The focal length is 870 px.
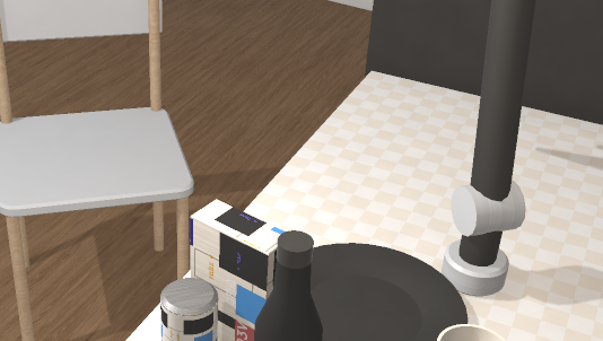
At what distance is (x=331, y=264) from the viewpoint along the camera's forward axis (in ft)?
3.443

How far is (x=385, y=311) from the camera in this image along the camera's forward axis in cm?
99.2

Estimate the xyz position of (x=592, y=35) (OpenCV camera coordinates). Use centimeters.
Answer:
(45.7, -21.2, 137.7)

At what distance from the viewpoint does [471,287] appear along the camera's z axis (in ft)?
3.357

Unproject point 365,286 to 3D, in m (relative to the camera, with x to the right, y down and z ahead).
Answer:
(0.075, 0.137, 1.028)

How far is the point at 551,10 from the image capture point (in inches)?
54.48

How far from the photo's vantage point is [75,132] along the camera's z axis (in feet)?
7.067

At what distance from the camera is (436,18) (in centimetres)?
146.6

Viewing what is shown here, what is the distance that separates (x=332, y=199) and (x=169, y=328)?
44.7 cm

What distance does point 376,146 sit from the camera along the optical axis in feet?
4.350

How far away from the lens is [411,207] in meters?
1.188

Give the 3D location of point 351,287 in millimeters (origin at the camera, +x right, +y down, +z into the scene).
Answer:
(59, 138, 1024)

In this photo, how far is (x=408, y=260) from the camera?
1.061 metres
